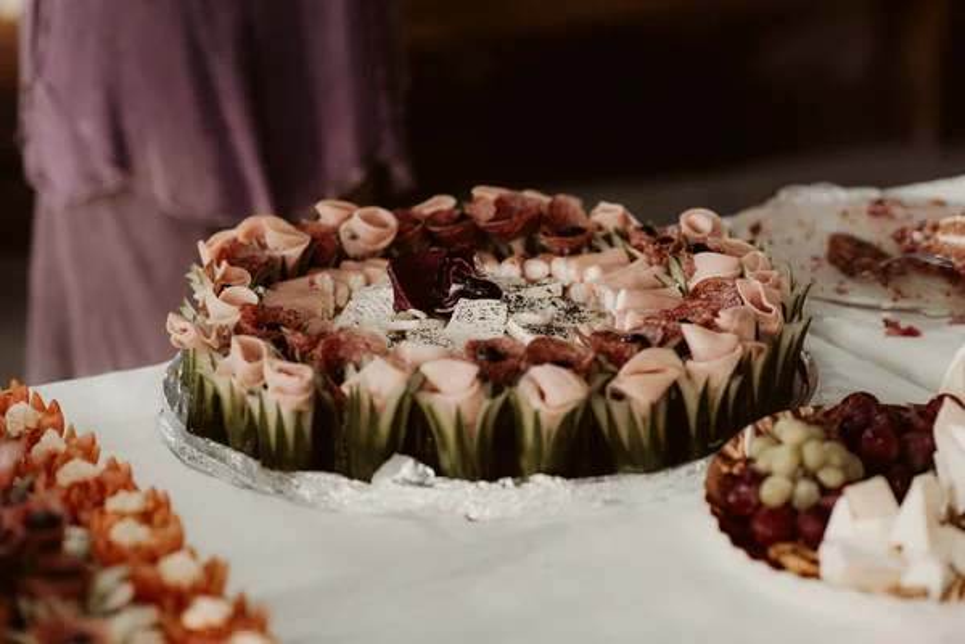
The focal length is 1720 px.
Q1. Give me the range from the camera to the appetizer platter near [475, 342].
A1. 1061 mm

Q2. Depth check: is the white cheese cube near [859, 567] in front of the rolled ham slice near [304, 301] from the camera's point of view? True or false?
A2. True

Q3. Estimate depth: the spot at pixel [336, 461].
A3. 1049 mm

Q4. Depth to the salami slice near [267, 322], please.
A4. 1113 mm

Q5. Along the viewing direction, how far away is the spot at pixel [922, 462]?
A5. 974 mm

